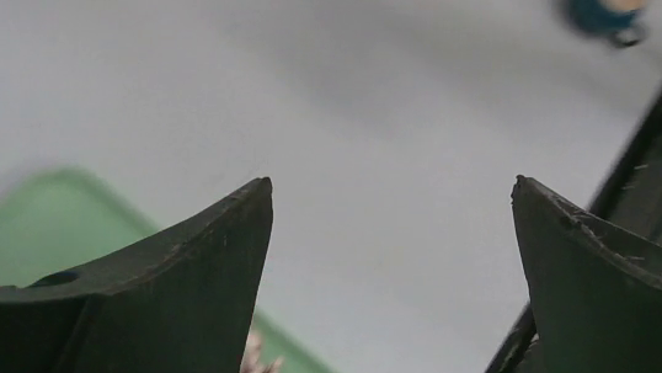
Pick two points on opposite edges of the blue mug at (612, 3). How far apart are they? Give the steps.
True size ≈ 8.4 cm
Edge pixels: (569, 3), (646, 3)
Size in the image = 646 − 569 = 77 px
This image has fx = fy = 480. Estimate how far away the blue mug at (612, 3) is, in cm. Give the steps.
Depth = focal length × true size ÷ size in the image = 480 × 8.4 ÷ 77 = 52.4 cm
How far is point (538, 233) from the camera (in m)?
0.12
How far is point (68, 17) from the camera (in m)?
0.46
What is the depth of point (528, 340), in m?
0.50
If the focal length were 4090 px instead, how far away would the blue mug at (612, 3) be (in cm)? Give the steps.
Depth = focal length × true size ÷ size in the image = 4090 × 8.4 ÷ 77 = 446.2 cm
